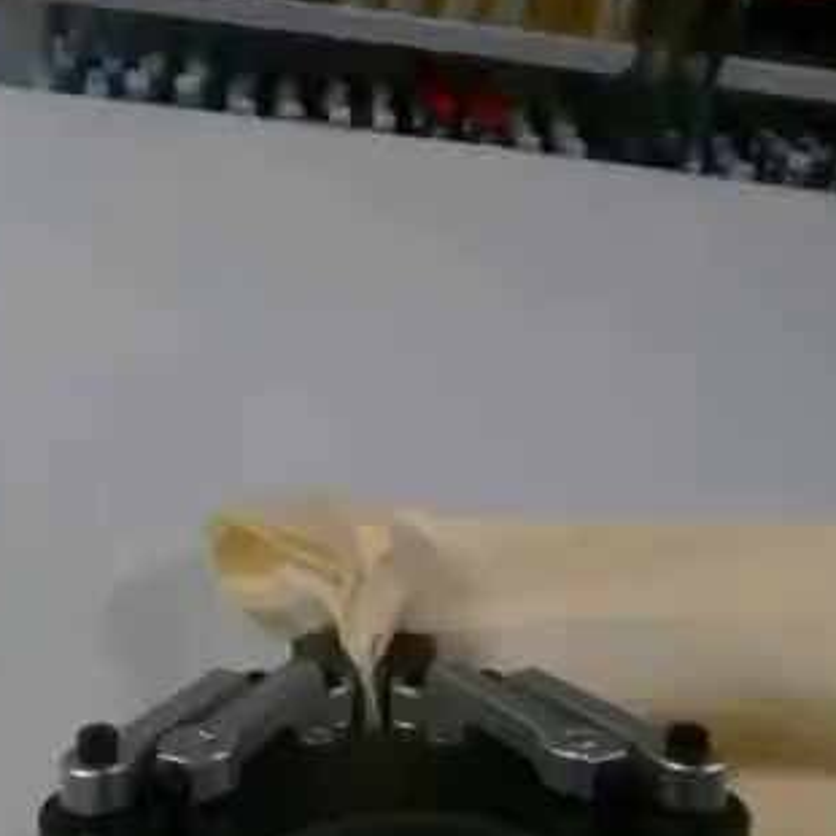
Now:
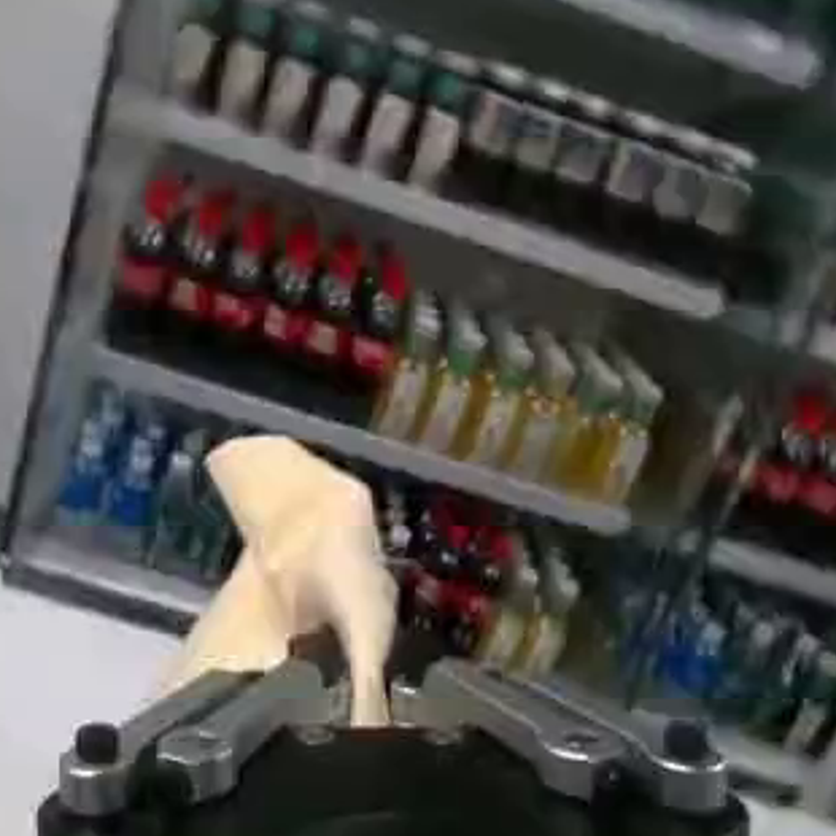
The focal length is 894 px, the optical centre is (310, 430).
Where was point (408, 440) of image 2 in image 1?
[374, 5]
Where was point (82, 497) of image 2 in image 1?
hidden
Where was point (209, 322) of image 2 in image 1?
out of view
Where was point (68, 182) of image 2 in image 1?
out of view
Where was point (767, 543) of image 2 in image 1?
[796, 53]
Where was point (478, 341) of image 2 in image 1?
out of view
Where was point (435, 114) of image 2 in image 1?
out of view
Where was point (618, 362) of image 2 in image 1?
out of view
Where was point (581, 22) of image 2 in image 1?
out of view
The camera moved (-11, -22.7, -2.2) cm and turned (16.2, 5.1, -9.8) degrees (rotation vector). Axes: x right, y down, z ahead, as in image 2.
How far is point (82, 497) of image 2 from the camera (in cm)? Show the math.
In image 1: hidden, so can't triangulate
Depth ≈ 140.0 cm
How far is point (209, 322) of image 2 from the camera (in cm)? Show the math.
In image 1: out of view, so can't triangulate
Depth ≈ 132.9 cm
